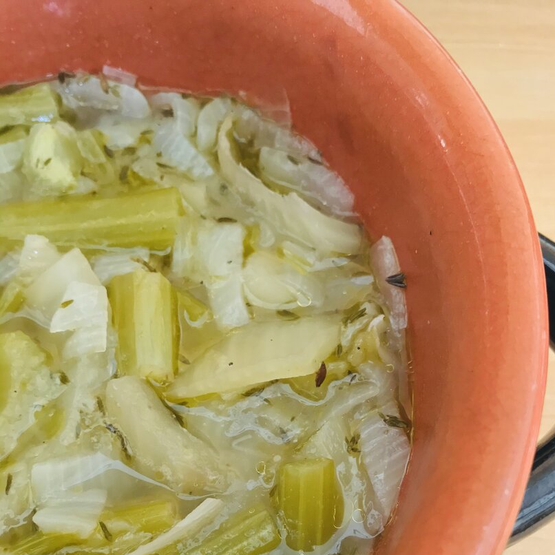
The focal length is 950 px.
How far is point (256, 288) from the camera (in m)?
0.267
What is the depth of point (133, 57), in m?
0.283
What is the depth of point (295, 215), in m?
0.272
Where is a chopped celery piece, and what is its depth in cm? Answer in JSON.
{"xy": [259, 357], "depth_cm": 25.2}
